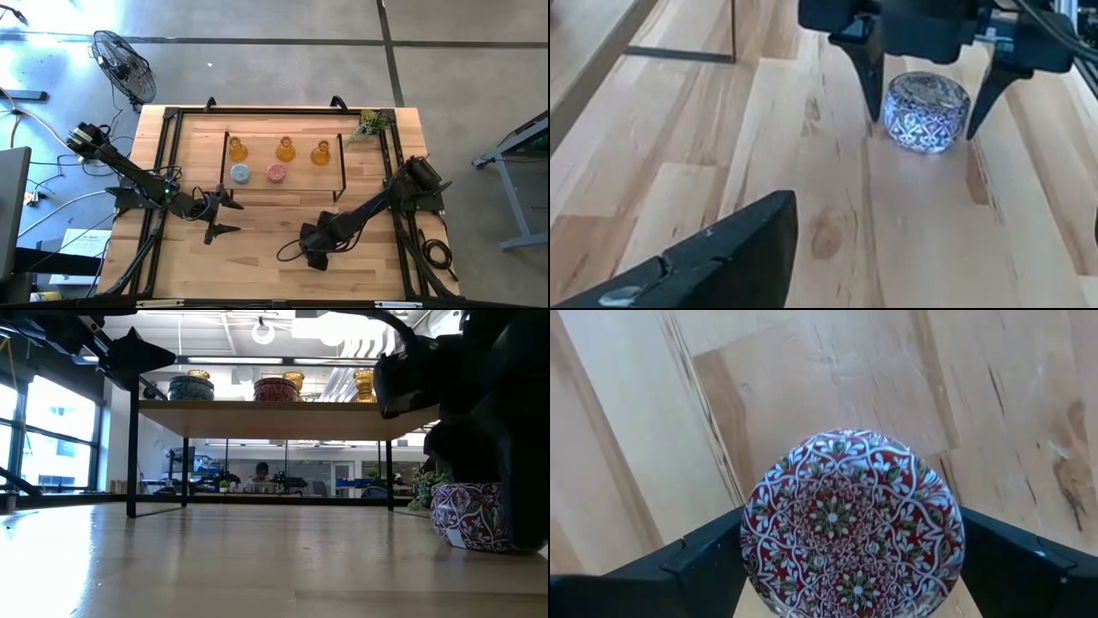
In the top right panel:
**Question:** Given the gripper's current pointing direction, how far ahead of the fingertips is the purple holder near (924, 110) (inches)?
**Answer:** 10 in.

